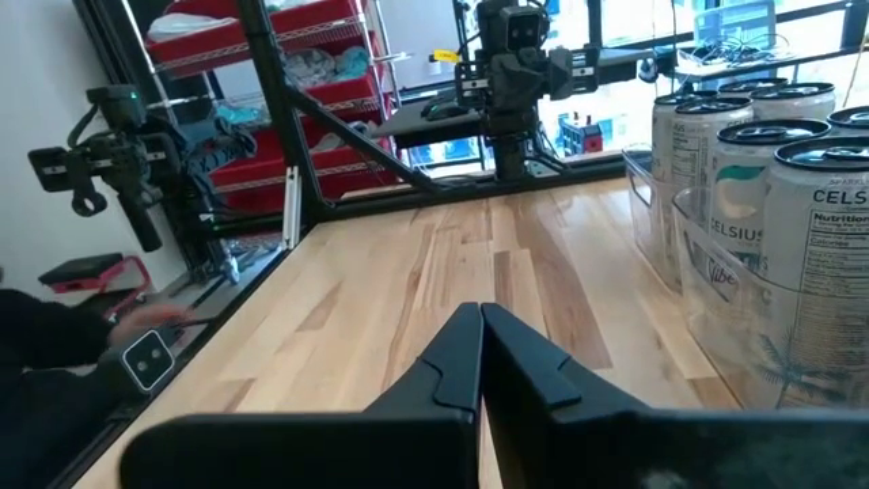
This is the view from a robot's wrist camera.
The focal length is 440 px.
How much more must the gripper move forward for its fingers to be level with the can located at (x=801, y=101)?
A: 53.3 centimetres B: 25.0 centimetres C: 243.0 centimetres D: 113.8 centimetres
B
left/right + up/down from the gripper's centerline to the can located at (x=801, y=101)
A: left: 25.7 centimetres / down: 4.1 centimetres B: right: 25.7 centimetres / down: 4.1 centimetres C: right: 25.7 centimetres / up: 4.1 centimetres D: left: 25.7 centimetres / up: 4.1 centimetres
C
